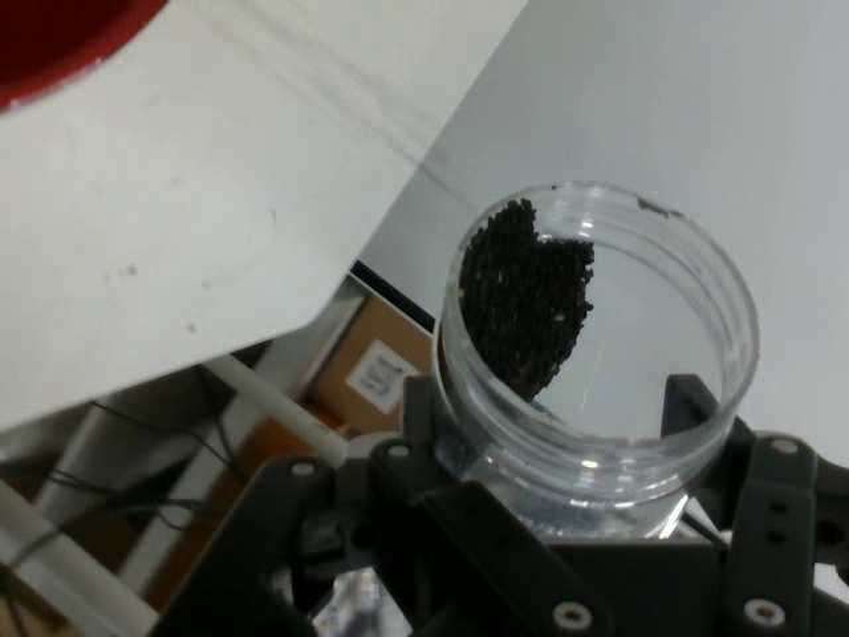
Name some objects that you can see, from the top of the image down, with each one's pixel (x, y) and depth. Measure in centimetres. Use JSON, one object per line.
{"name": "red bowl", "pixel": [44, 44], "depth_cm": 22.5}
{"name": "brown cardboard box", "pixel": [362, 381], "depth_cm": 141.6}

